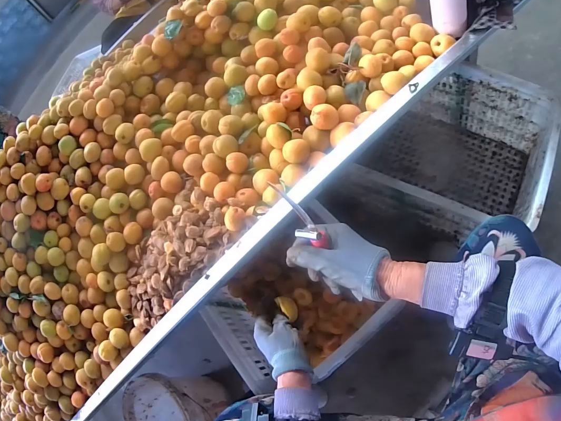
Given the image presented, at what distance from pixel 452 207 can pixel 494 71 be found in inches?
14.05

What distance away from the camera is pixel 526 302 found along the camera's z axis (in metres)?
0.222

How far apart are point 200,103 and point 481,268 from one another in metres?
0.573

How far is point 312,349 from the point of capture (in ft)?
2.063

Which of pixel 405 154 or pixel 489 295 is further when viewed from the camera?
pixel 405 154

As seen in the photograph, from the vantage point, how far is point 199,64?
665mm

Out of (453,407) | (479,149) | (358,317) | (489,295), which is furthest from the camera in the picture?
(479,149)

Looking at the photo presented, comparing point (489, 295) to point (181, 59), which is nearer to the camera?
point (489, 295)

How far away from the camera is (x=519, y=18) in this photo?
85.2 cm

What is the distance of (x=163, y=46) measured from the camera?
0.611 meters

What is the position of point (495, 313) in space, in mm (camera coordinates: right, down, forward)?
(202, 103, 251)

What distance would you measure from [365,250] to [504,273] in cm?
14.9

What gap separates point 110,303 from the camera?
1.804 ft

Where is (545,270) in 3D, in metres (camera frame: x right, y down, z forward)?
(0.245, 0.060, 0.225)

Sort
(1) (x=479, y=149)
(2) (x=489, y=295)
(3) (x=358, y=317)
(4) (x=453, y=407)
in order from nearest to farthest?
(2) (x=489, y=295) < (4) (x=453, y=407) < (3) (x=358, y=317) < (1) (x=479, y=149)

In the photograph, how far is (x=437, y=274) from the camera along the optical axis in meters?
0.293

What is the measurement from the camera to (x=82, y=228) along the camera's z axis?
0.558m

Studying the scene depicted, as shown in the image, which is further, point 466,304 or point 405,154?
point 405,154

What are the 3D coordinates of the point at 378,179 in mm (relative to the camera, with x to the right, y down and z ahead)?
(184, -60, 592)

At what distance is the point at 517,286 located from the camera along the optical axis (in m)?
0.236

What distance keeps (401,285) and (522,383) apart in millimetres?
220

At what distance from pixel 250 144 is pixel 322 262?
27.4 cm

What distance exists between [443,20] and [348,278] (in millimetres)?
464
